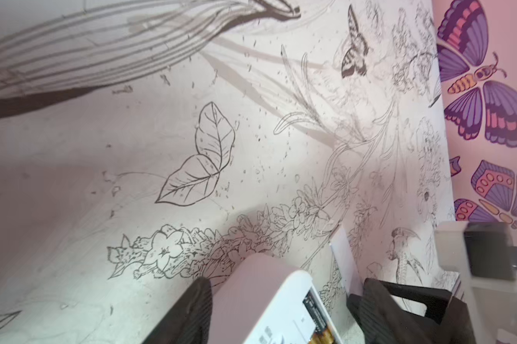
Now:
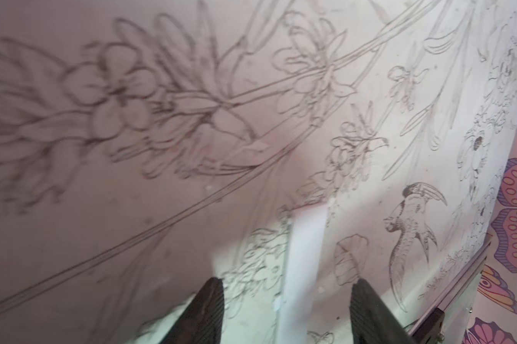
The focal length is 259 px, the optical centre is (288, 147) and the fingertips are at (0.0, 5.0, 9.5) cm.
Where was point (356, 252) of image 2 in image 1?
[376, 273]
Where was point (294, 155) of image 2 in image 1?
[342, 223]
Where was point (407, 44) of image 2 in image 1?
[373, 161]
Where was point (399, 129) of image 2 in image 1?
[380, 200]
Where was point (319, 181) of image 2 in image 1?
[353, 233]
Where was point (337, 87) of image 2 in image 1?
[351, 189]
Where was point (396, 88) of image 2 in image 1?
[374, 182]
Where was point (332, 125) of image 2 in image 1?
[353, 206]
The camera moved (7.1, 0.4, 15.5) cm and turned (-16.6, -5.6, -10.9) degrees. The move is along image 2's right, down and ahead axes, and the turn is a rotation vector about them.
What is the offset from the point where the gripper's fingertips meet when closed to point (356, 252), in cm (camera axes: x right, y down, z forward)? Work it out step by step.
Match in image 1: (376, 273)
Lens distortion: small, but non-square pixels can throw off triangulation
Depth ≈ 17.2 cm
Right of the camera ≈ 4.5 cm
Down from the camera ≈ 6.6 cm
From the fingertips = (right, down, depth) - fingertips = (4.5, 6.6, 17.2) - (0.0, 5.0, 9.5) = (4.5, 1.6, 7.7) cm
Between the fingers? no
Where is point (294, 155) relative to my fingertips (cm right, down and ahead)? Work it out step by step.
Match in image 1: (342, 223)
Lens distortion: small
With the camera's turn undone = (342, 223) rotated by (16.6, 5.6, 10.9) degrees = (358, 158)
Shift in x = 358 - 294 = 64 px
Pixels from centre = 358 - 288 = 70 px
Depth = (focal length * move right - pixels from centre * move ahead) / shift = (259 * 7.1 - 70 * 15.5) / 64 = (1838.9 - 1085) / 64 = 753.9 / 64 = 11.8 cm
Right of the camera = (x - centre x) * depth / focal length = (294 - 288) * 11.8 / 259 = 0.3 cm
Down from the camera = (y - centre y) * depth / focal length = (155 - 147) * 11.8 / 259 = 0.4 cm
From the fingertips = (right, down, depth) - fingertips = (0.3, 0.4, 11.8) - (0.0, 5.0, 9.5) = (0.3, -4.6, 2.3) cm
Between the fingers? no
